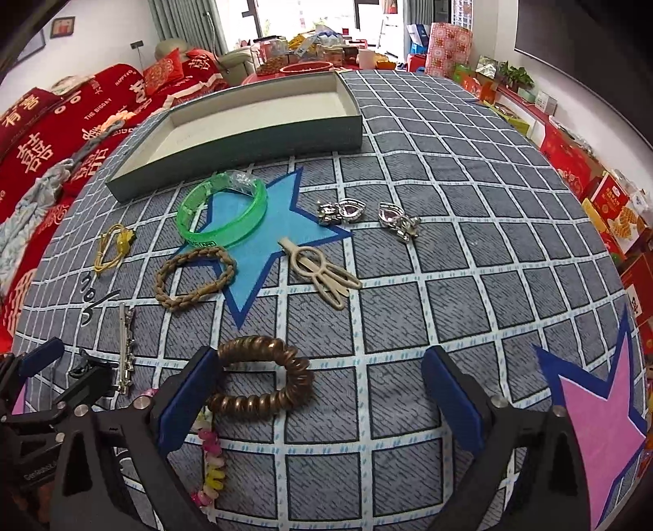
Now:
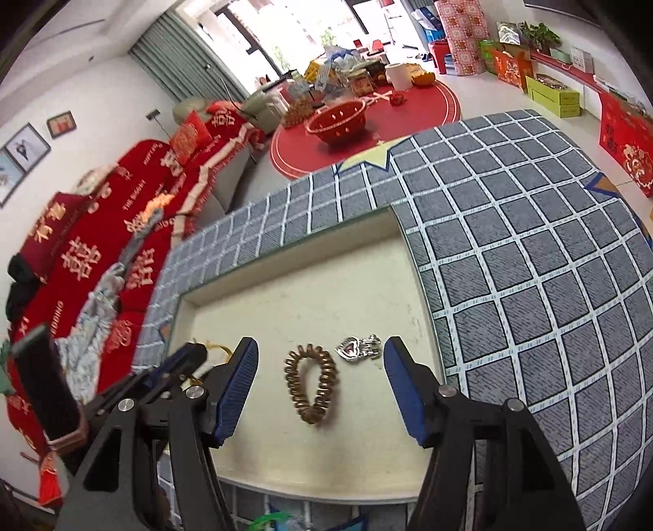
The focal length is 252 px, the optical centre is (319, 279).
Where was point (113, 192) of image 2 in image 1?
[81, 100]
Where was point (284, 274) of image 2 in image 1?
[256, 100]
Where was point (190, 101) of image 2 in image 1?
[174, 42]
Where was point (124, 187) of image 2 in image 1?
[92, 99]
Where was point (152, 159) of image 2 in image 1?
[123, 83]
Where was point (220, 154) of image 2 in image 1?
[187, 90]
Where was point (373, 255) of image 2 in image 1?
[317, 94]
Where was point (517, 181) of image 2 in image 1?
[414, 89]
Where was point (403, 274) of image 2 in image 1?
[333, 98]
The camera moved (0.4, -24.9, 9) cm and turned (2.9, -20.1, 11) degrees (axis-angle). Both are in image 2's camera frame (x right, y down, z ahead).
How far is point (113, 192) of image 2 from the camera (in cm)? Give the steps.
Match in image 1: (81, 100)
Lens distortion: too large to triangulate
Depth by eye ~ 125.7 cm
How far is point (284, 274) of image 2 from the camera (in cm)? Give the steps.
Match in image 1: (256, 100)
Lens distortion: too large to triangulate
Depth by eye ~ 26.3 cm
